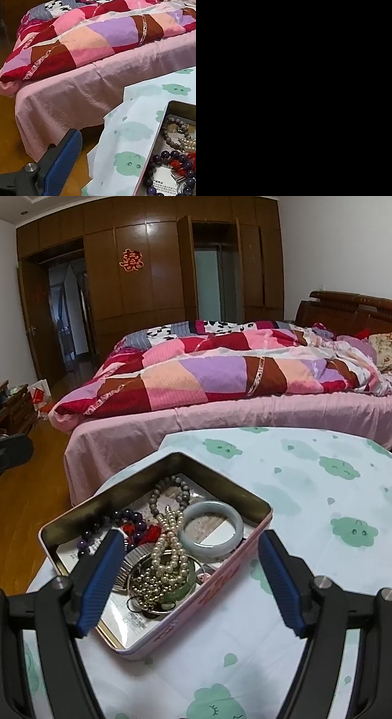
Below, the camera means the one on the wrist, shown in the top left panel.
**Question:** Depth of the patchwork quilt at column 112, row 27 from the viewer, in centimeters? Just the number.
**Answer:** 88.0

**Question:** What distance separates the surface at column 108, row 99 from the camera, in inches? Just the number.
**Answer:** 35.4

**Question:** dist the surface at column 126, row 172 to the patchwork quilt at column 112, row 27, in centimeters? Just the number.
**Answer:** 78.9

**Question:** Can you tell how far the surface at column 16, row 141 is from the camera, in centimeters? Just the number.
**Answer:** 116.3

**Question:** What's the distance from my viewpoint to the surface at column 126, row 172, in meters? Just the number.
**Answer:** 0.254

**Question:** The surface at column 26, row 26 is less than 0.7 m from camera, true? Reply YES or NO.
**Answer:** NO

